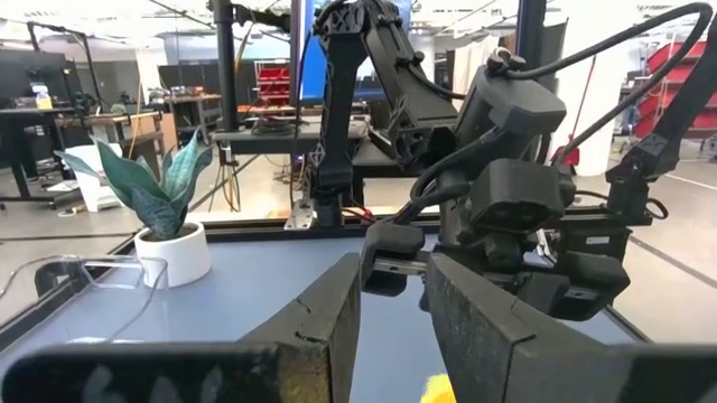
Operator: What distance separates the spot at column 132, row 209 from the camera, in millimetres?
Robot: 505 mm.
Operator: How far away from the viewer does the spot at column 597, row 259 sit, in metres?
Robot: 0.274 m.
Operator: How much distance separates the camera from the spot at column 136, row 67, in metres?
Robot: 4.535 m.
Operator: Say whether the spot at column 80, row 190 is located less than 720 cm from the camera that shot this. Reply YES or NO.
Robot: YES.
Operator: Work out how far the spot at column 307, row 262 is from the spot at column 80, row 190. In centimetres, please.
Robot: 413.2 cm.
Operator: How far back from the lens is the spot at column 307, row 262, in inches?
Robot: 23.7 in.
